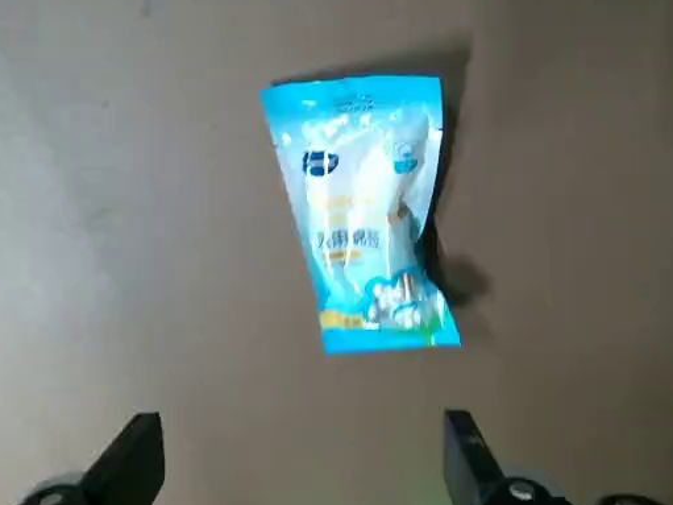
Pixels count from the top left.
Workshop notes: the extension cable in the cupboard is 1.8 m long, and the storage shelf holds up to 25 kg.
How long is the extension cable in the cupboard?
The extension cable is 1.8 m long.
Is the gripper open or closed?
Open
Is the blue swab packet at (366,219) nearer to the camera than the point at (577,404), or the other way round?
the blue swab packet at (366,219)
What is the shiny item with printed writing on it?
A sealed plastic packet
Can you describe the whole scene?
A blue and white plastic packet with printed writing lies on a plain brownish-grey surface. Two black gripper fingers show at the bottom edge of the photo, and the packet casts a dark shadow to its right.
